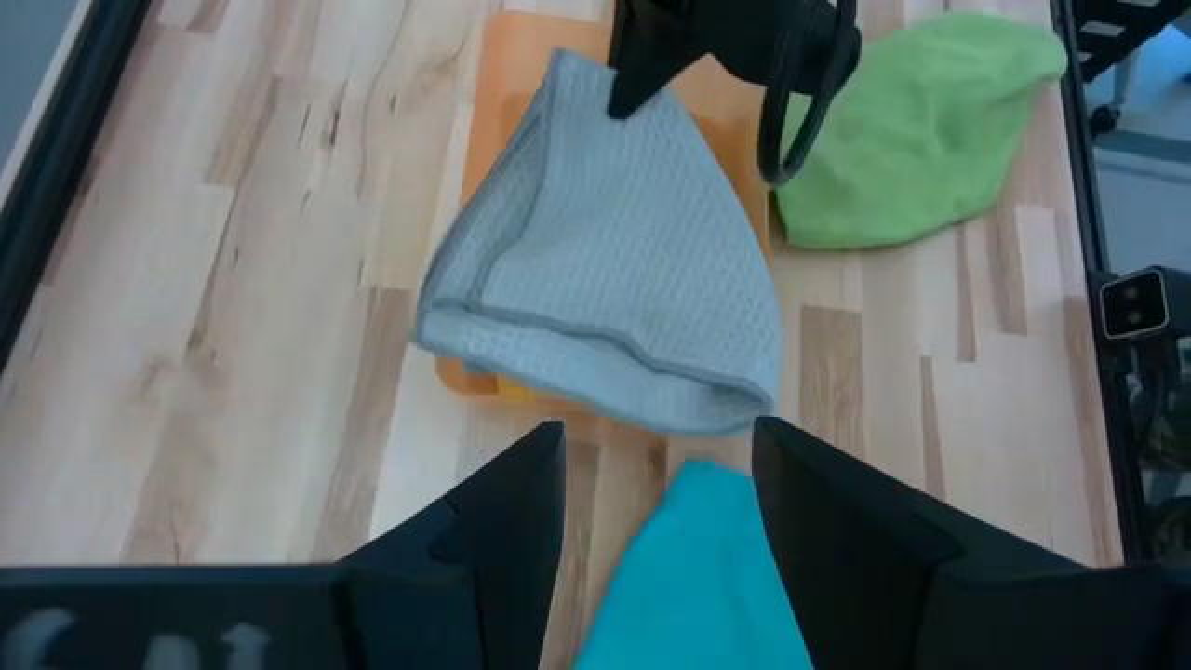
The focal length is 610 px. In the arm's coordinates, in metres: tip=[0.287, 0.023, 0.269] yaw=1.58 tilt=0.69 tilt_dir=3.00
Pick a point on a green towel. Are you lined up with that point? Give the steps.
Green towel: at (903, 174)
Where the gripper would land if it went straight down: (565, 516)
Error right in the picture ≈ 0.249 m
Error up in the picture ≈ 0.248 m
Picture right, in the arm's axes = (cos(yaw), sin(yaw)) = (cos(1.58), sin(1.58)) = (-0.009, 1.000)
Picture up, in the arm's axes = (-sin(yaw), cos(yaw)) = (-1.000, -0.009)
Move = error right × picture right + error up × picture up = 0.249 × (-0.009, 1.000) + 0.248 × (-1.000, -0.009) = (-0.250, 0.247) m
Target = tip + move = (0.287, 0.023) + (-0.250, 0.247) = (0.037, 0.270) m
Distance to move = √((-0.250)² + 0.247²) = 0.351 m
Lined up (within 0.02 m)? 0.351 ≥ 0.02, so no
